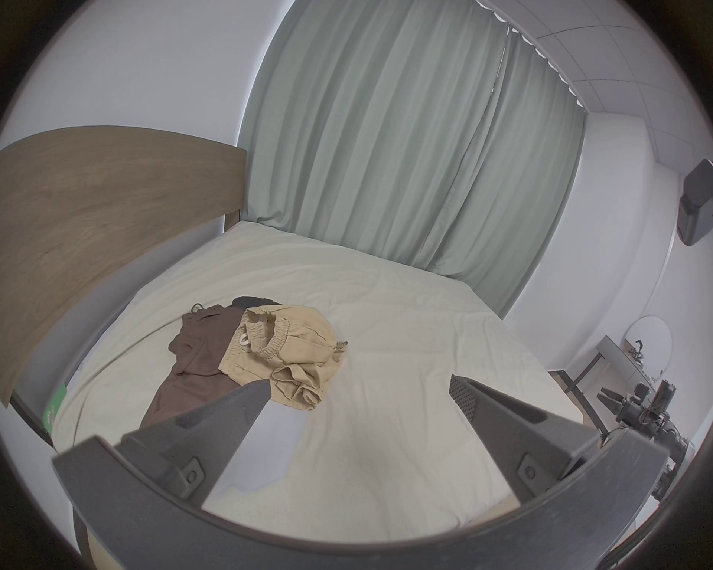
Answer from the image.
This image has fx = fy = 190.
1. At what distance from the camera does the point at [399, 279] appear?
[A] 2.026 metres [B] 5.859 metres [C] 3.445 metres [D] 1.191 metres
[D]
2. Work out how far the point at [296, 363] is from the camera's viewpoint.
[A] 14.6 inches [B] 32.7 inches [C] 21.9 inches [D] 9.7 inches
[A]
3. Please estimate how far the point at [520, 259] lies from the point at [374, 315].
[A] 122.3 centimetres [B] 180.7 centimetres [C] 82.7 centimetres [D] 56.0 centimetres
[B]
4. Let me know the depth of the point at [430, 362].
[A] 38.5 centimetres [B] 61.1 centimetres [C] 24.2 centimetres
[B]
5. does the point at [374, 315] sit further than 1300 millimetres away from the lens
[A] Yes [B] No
[B]
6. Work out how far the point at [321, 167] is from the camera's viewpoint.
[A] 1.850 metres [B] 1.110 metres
[B]
